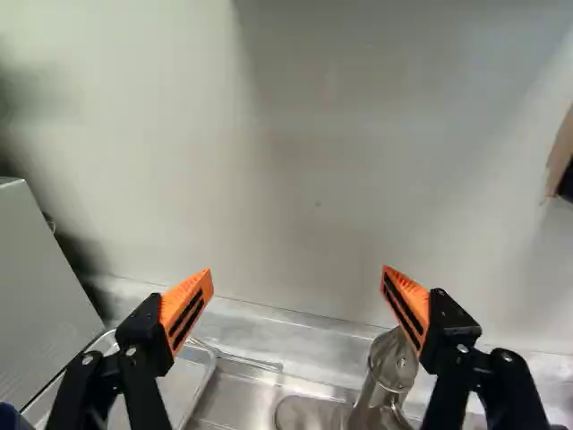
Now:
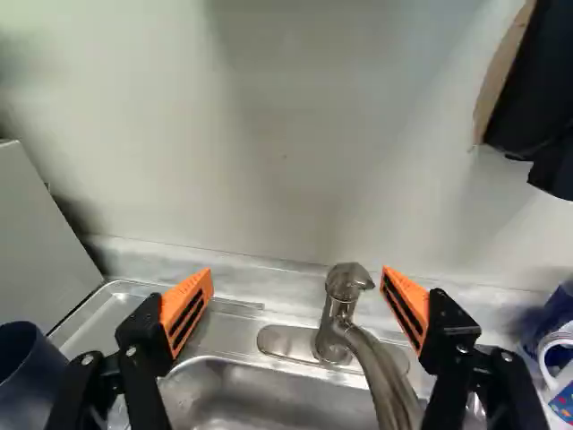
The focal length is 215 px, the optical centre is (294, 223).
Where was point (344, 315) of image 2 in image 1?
[393, 407]
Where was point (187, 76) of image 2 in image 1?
[215, 115]
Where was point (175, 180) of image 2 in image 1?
[192, 222]
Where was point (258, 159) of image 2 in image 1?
[287, 204]
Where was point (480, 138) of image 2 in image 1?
[554, 189]
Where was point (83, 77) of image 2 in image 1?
[101, 113]
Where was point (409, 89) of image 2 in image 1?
[473, 133]
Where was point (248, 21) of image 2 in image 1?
[288, 58]
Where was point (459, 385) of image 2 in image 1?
on the gripper
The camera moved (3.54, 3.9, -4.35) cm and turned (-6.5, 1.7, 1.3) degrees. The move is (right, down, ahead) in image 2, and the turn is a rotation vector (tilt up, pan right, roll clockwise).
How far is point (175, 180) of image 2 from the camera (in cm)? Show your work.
Match in image 1: (192, 222)
Lens distortion: small
Corrected for the turn = (192, 222) rotated by (6.5, -1.7, -1.3) degrees = (183, 200)
Shift in y = 200 - 180 = 20 px
Pixels from centre = 200 - 223 = -23 px
Depth = (focal length * move down - pixels from centre * move ahead) / shift = (215 * 3.9 - (-23) * (-4.35)) / 20 = (838.5 - 100.05) / 20 = 738.45 / 20 = 36.9 cm
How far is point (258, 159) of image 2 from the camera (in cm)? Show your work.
Match in image 1: (287, 204)
Lens distortion: small
Corrected for the turn = (287, 204) rotated by (6.5, -1.7, -1.3) degrees = (280, 179)
Shift in x = 280 - 258 = 22 px
Pixels from centre = 280 - 294 = -14 px
Depth = (focal length * move right - pixels from centre * move ahead) / shift = (215 * 3.54 - (-14) * (-4.35)) / 22 = (761.1 - 60.9) / 22 = 700.2 / 22 = 31.8 cm
